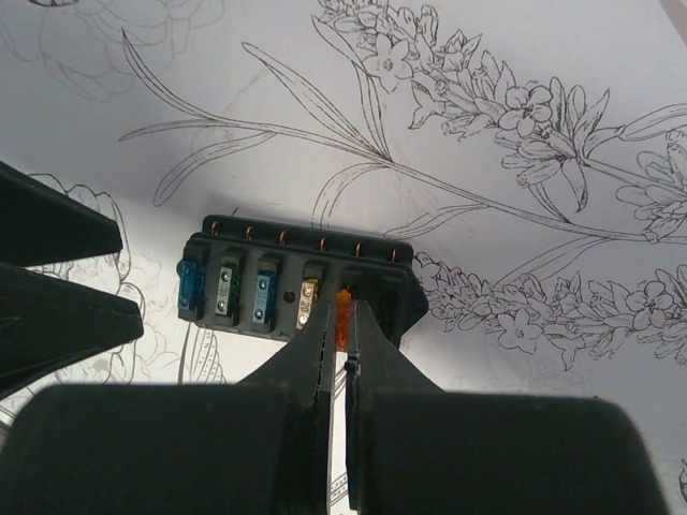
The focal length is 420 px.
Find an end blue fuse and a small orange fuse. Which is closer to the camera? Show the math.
End blue fuse: at (191, 289), depth ≈ 16.8 cm
Small orange fuse: at (345, 299), depth ≈ 14.3 cm
Comparison: 14.3 < 16.8
Closer to the camera: small orange fuse
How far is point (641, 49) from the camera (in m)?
0.170
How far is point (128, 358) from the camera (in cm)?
20.9
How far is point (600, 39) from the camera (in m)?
0.171
